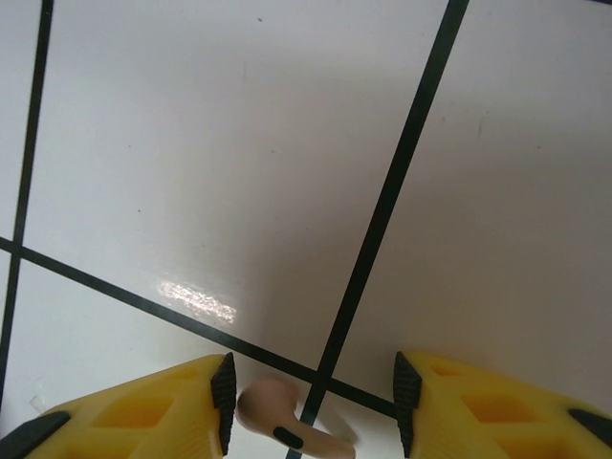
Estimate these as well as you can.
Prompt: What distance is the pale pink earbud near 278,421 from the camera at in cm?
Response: 9.2

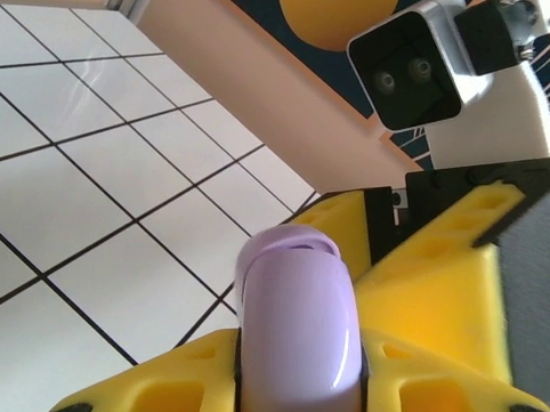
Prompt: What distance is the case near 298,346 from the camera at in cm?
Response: 6.7

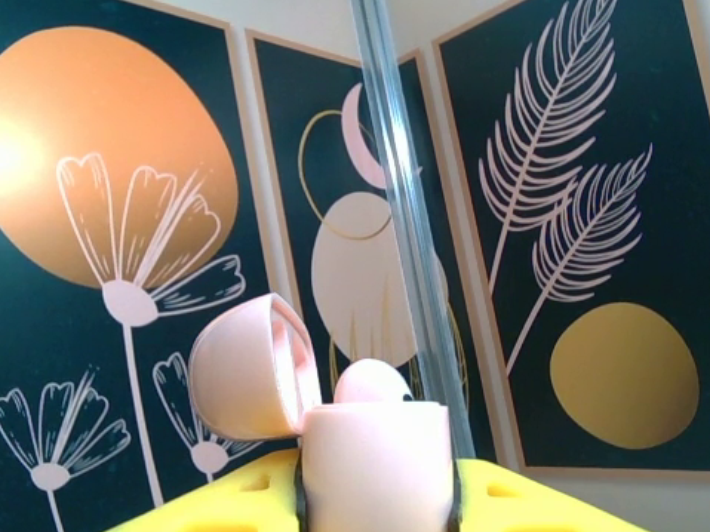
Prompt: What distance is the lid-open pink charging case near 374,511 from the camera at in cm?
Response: 7.4

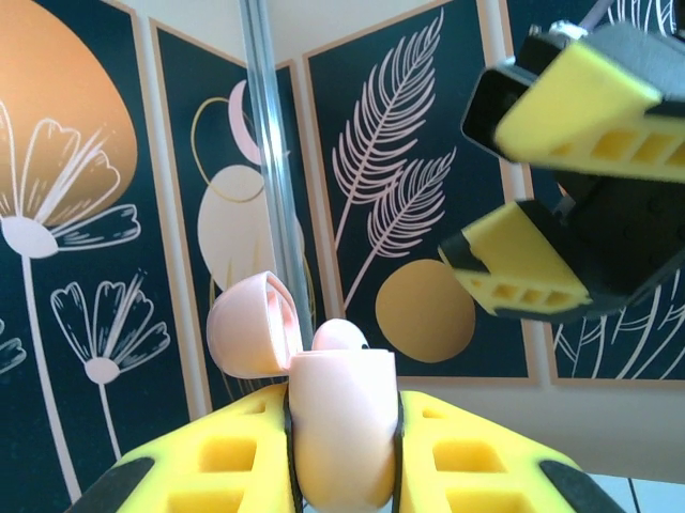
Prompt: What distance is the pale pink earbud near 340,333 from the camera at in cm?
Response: 9.7

